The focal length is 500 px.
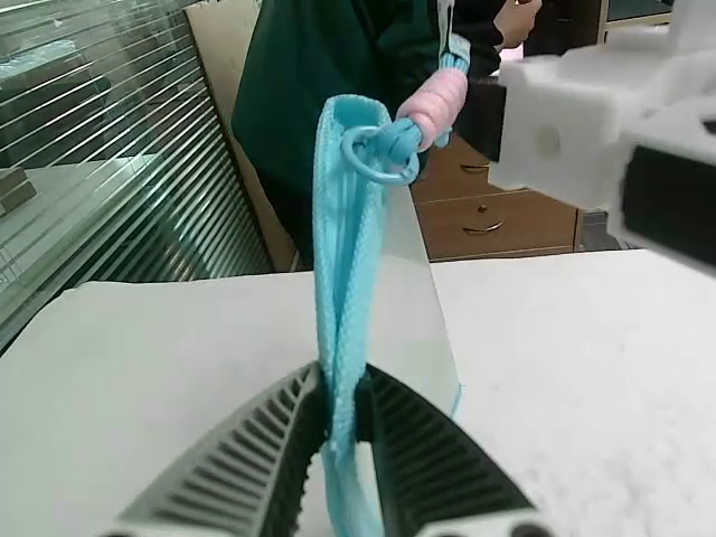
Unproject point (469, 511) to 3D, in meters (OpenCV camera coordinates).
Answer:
(0.019, 0.041, 0.085)

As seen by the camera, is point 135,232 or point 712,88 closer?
point 712,88

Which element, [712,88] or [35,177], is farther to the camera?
[35,177]

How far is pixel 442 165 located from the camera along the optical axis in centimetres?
128.3

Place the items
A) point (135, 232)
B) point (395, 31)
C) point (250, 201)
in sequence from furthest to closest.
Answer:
1. point (250, 201)
2. point (135, 232)
3. point (395, 31)

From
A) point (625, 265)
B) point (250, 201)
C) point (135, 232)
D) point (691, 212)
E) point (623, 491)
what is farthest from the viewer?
point (250, 201)

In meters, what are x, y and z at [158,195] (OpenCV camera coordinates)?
(-0.375, -0.140, 0.947)

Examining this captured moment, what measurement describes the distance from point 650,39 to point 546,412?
32.6 cm

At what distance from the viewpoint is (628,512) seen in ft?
1.07

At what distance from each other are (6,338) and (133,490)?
337mm

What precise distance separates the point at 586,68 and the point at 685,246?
54 mm

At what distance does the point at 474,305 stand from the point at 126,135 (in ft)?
2.23

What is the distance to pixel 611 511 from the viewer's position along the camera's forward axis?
328mm

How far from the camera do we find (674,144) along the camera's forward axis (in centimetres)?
10.8

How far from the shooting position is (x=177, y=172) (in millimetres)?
1001

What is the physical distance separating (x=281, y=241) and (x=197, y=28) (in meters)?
0.55

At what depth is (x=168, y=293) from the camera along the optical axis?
0.62 metres

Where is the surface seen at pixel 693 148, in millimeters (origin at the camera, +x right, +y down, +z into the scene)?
(69, -25, 105)

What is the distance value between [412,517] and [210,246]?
1080 millimetres

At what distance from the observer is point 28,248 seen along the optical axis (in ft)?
2.19

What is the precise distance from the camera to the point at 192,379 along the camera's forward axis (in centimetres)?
49.3

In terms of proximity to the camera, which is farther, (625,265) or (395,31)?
(395,31)

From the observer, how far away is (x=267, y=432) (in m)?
0.10
